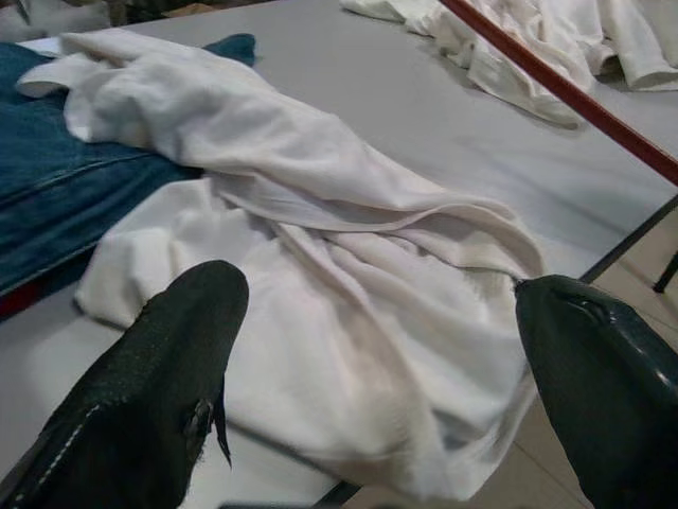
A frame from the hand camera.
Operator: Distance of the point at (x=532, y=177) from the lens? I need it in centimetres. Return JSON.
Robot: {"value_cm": 28.6}
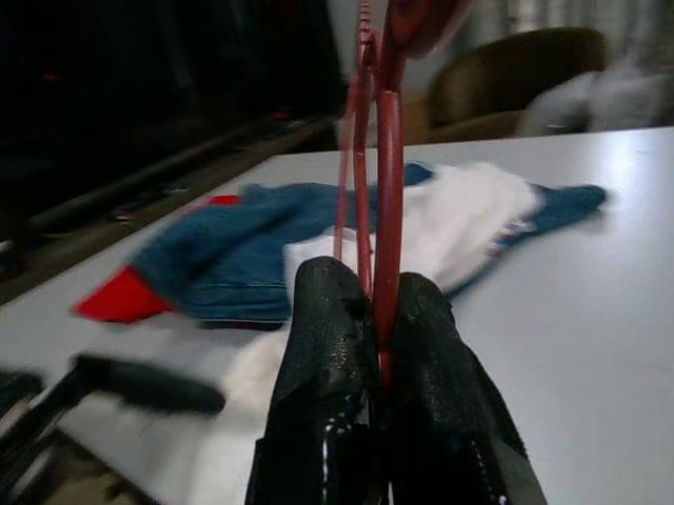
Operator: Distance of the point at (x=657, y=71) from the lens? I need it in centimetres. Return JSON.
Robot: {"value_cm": 105.7}
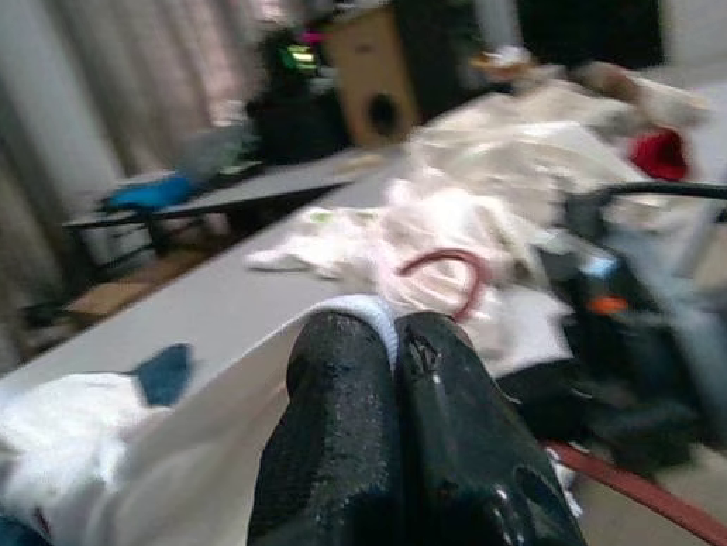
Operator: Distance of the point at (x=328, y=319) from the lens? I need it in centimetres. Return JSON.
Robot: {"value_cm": 8.6}
